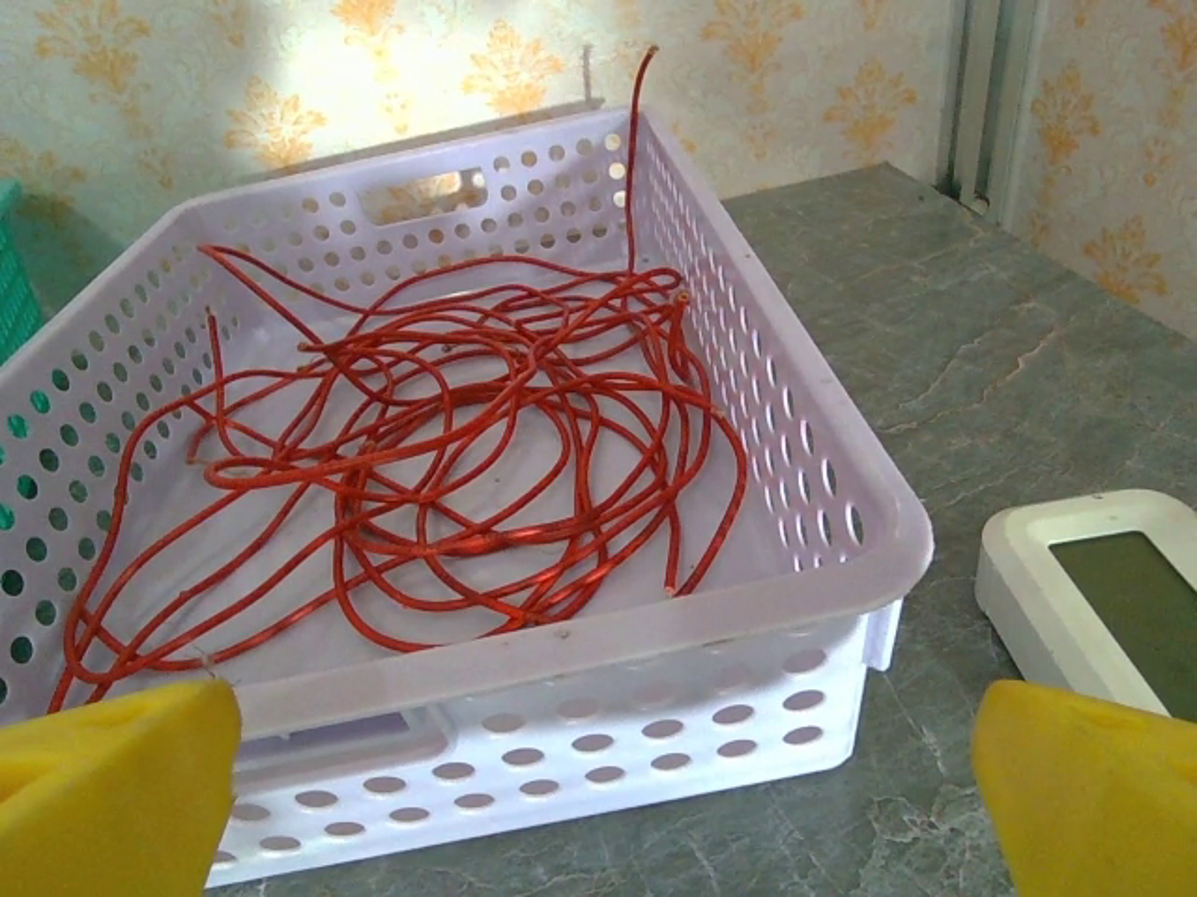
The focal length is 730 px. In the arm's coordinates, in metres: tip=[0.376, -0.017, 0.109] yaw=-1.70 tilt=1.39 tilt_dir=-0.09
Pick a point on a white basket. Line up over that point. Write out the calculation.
White basket: pixel (649, 699)
Going straight down, the gripper lands: below the picture
Error right in the picture ≈ 0.000 m
Error up in the picture ≈ 0.027 m
Picture right, in the arm's axes = (cos(yaw), sin(yaw)) = (cos(-1.70), sin(-1.70)) = (-0.129, -0.992)
Picture up, in the arm's axes = (-sin(yaw), cos(yaw)) = (0.992, -0.129)
Move = error right × picture right + error up × picture up = 0.000 × (-0.129, -0.992) + 0.027 × (0.992, -0.129) = (0.027, -0.003) m
Target = tip + move = (0.376, -0.017) + (0.027, -0.003) = (0.403, -0.020) m
Distance to move = √(0.027² + (-0.003)²) = 0.027 m
Lined up before the move (within 0.02 m)? 0.027 ≥ 0.02, so no
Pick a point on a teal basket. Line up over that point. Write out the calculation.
Teal basket: pixel (19, 303)
Going straight down, the gripper lands: below the picture
Error right in the picture ≈ -0.323 m
Error up in the picture ≈ 0.299 m
Picture right, in the arm's axes = (cos(yaw), sin(yaw)) = (cos(-1.70), sin(-1.70)) = (-0.129, -0.992)
Picture up, in the arm's axes = (-sin(yaw), cos(yaw)) = (0.992, -0.129)
Move = error right × picture right + error up × picture up = -0.323 × (-0.129, -0.992) + 0.299 × (0.992, -0.129) = (0.338, 0.282) m
Target = tip + move = (0.376, -0.017) + (0.338, 0.282) = (0.714, 0.265) m
Distance to move = √(0.338² + 0.282²) = 0.440 m
Lined up before the move (within 0.02 m)? 0.440 ≥ 0.02, so no
